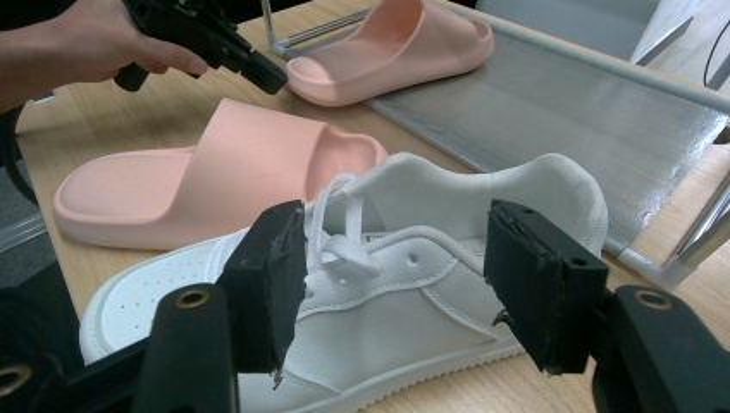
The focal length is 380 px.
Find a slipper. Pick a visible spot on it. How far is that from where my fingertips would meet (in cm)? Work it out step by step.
Where the fingertips would meet: pixel (393, 227), depth ≈ 11.2 cm
Slipper: pixel (159, 198), depth ≈ 27.3 cm
Ahead = object depth − fingertip depth = 27.3 − 11.2 = 16.1 cm
Right of the fingertips ≈ -15.9 cm
Down from the fingertips ≈ -1.2 cm
Distance = √(ahead² + right² + down²) = √(16.1² + (-15.9)² + (-1.2)²) = 22.7 cm
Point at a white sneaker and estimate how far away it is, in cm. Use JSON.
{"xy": [398, 310], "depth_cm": 16.0}
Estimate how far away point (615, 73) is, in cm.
42.1
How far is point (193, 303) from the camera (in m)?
0.07
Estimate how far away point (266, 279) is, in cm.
7.0
